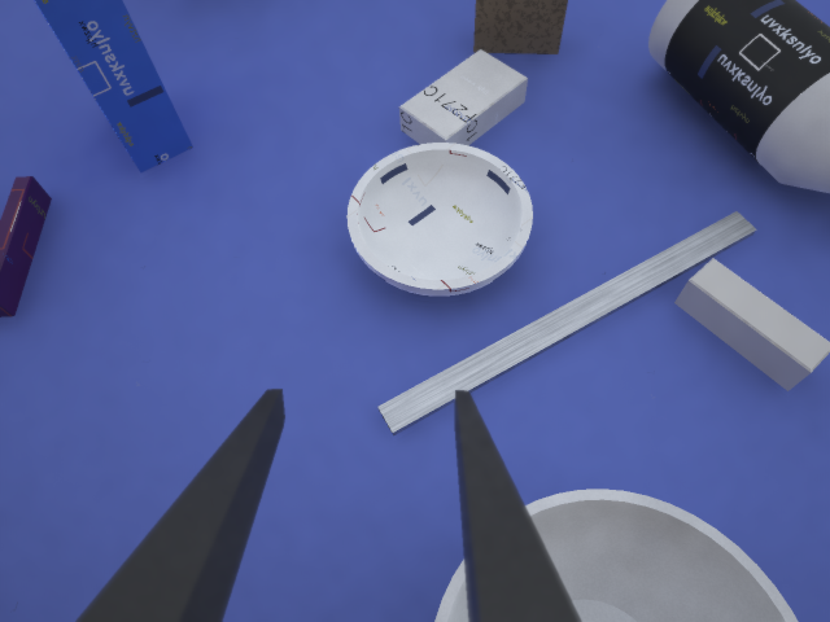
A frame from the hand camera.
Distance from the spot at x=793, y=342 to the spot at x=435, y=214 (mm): 169 mm
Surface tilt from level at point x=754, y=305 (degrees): 0°
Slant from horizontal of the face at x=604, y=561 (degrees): 43°
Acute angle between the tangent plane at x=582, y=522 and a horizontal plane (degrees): 67°
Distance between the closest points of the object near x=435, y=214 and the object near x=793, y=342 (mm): 71 mm
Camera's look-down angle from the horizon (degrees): 60°
